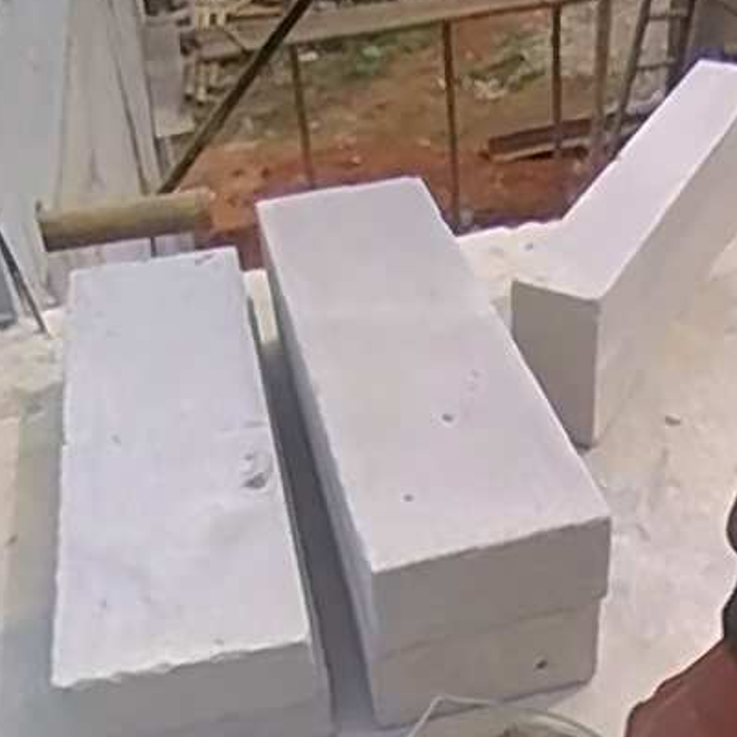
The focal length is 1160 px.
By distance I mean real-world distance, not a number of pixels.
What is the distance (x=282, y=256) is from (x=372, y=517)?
1.332 feet

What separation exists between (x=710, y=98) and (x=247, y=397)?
2.388ft

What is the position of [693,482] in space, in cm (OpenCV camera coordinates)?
(34.2, 11.9, 121.7)

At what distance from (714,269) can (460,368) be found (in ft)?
1.928

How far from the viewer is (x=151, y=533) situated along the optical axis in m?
0.992

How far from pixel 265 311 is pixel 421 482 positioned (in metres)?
0.593

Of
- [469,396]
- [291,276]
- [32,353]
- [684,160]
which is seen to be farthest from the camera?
[32,353]

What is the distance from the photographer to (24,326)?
1518 millimetres

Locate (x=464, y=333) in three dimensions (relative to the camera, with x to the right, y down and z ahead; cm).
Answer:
(9.1, -3.3, 110.2)

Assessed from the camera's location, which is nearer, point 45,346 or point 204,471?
point 204,471

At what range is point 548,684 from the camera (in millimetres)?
1012

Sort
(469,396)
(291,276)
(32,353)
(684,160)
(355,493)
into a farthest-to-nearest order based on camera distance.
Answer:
(32,353) > (684,160) > (291,276) > (469,396) > (355,493)

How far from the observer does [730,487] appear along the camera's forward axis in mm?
1214

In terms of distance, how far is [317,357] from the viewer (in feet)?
3.512

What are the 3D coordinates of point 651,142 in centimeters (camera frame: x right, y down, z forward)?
(33.9, -27.0, 136.5)

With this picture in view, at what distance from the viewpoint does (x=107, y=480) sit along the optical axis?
3.429ft

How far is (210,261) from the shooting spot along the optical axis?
1338 mm

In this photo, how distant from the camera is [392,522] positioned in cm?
91.0

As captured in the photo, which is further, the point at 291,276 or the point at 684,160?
the point at 684,160

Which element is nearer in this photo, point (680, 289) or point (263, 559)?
point (263, 559)

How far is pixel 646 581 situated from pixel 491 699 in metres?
0.209

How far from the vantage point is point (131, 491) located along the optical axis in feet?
3.374

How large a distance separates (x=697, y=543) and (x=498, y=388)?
27.2 centimetres
